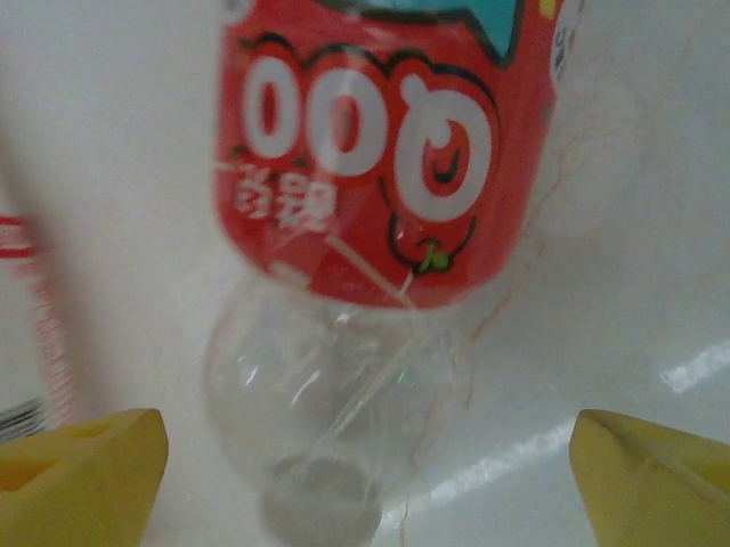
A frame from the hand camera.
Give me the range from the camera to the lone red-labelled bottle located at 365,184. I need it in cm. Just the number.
6

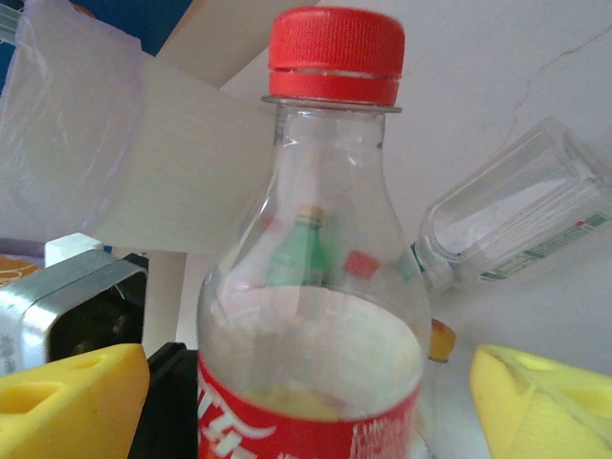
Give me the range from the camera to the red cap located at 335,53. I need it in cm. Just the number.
8

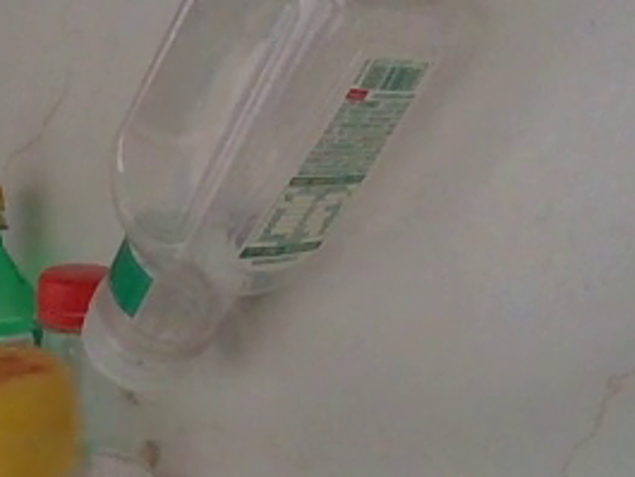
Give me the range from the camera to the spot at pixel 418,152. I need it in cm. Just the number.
26

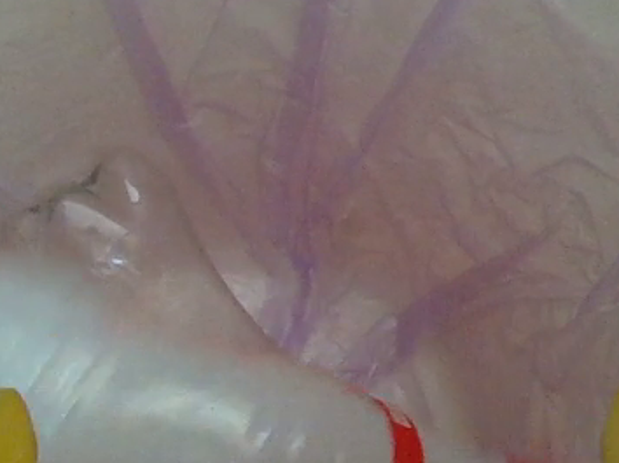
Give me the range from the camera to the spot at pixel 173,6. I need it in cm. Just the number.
18

